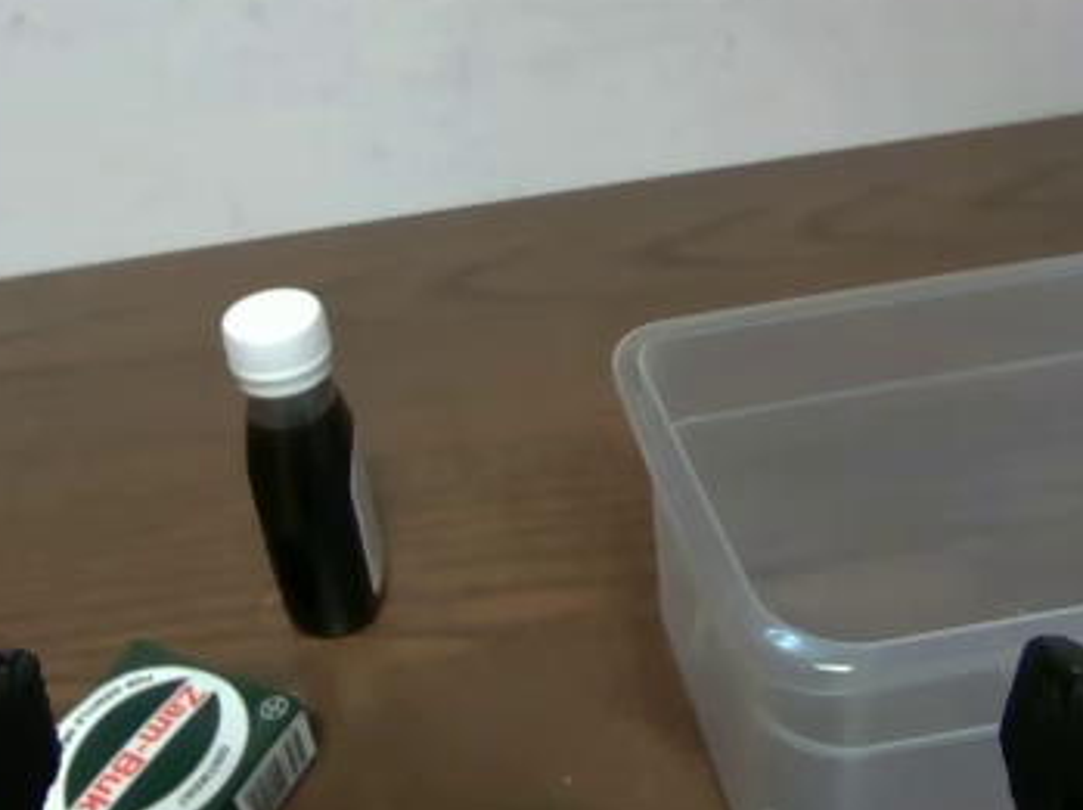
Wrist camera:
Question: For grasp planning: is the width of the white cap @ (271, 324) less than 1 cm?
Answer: No

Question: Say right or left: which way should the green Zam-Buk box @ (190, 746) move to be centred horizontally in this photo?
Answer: Right

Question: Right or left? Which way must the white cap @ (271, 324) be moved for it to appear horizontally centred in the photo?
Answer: Right

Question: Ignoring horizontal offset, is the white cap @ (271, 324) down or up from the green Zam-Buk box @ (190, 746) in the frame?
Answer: Up

